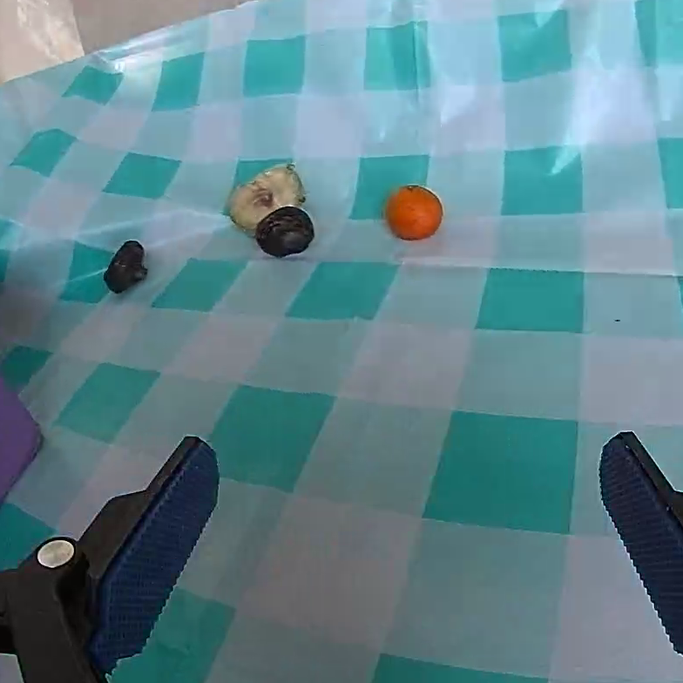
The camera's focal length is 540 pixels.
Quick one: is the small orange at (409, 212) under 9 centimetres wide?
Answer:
yes
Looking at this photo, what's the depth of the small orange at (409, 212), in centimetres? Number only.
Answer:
35.3
